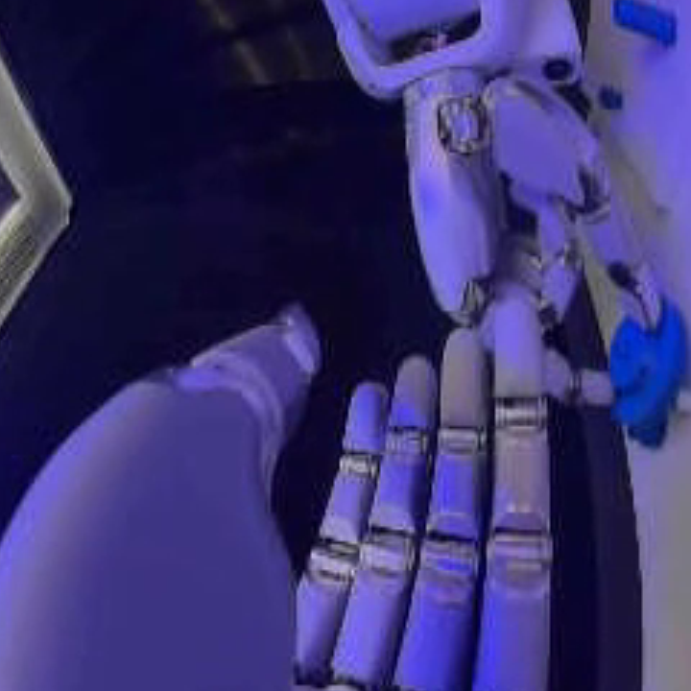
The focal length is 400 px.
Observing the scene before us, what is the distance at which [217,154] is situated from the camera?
1.29 meters

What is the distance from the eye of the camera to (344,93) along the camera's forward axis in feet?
3.88

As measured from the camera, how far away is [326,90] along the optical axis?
1187 mm

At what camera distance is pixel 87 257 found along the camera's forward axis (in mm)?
1112

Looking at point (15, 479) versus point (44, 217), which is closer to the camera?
point (15, 479)

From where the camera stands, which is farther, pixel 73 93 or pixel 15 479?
pixel 73 93

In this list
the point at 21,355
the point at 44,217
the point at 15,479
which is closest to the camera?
the point at 15,479

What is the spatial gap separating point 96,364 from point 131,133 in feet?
2.78

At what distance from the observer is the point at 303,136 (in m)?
1.23

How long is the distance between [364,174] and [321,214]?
17.3 cm

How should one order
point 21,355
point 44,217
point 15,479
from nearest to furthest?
point 15,479
point 21,355
point 44,217

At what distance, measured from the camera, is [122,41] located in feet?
3.73

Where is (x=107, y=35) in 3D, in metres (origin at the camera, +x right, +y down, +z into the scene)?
(-0.782, -0.972, 1.121)

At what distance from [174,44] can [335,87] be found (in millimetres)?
565

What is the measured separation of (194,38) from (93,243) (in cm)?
66.6

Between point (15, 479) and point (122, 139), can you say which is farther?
point (122, 139)

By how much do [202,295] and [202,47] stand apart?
2.531 ft

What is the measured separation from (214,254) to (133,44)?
2.669 ft

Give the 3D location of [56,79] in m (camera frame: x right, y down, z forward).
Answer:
(-1.053, -0.931, 1.160)

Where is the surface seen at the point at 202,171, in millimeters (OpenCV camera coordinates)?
(-458, -495, 1242)

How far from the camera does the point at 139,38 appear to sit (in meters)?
1.14

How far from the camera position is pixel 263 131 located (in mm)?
1263

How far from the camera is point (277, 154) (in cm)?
120.6
